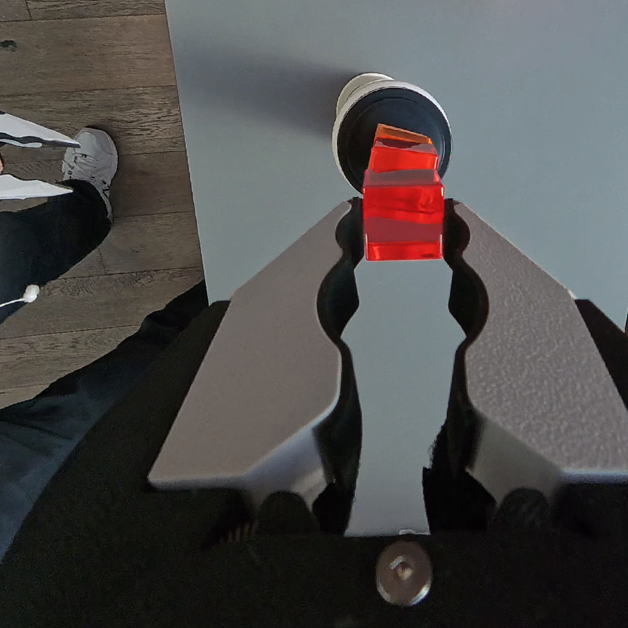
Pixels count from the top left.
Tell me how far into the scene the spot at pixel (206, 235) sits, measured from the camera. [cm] Roughly 61.4 cm
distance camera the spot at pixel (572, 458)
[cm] Roughly 6.3 cm
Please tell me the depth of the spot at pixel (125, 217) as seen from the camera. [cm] Roughly 140.4 cm
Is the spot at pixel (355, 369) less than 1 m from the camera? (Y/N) Y
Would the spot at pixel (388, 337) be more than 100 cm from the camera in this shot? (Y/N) N
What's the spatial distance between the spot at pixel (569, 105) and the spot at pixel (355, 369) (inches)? Roughly 17.7 in
